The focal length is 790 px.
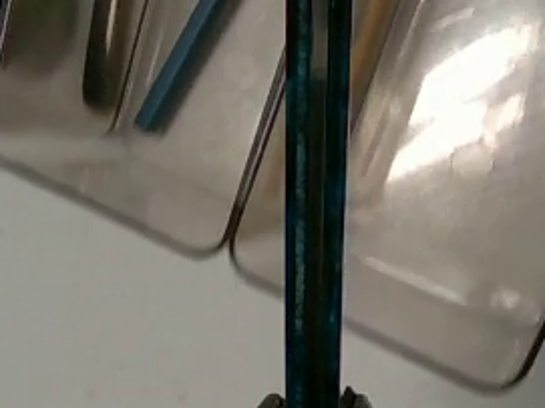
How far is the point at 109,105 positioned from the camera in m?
0.279

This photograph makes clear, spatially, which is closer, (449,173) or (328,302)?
(328,302)

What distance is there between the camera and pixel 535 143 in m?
0.222

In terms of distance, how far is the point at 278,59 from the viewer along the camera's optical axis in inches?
9.98

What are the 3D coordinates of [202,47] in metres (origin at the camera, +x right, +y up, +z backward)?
(-0.022, 0.049, -0.264)

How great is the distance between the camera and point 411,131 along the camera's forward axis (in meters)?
0.237

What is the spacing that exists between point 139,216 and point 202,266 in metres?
0.029

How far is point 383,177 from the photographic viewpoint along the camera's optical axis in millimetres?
242

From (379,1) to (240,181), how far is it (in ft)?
0.231

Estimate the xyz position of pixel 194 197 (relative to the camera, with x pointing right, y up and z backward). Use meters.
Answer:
(-0.026, 0.001, -0.270)

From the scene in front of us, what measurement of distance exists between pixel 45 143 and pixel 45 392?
94 millimetres

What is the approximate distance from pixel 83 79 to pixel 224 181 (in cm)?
6.2

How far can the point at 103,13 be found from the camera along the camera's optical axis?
278 mm

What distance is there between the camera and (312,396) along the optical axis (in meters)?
0.114

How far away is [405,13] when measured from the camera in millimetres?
236

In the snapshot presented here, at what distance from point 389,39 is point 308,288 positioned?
145 millimetres

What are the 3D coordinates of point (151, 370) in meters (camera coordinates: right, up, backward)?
(-0.043, -0.060, -0.283)

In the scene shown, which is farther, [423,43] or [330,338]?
[423,43]

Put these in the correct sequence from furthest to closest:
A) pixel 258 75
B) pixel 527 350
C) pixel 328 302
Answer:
pixel 258 75
pixel 527 350
pixel 328 302

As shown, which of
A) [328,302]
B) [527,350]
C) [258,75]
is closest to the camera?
[328,302]

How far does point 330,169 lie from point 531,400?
6.04 inches

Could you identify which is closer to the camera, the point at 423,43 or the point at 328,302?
the point at 328,302

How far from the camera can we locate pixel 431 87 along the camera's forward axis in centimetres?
23.4
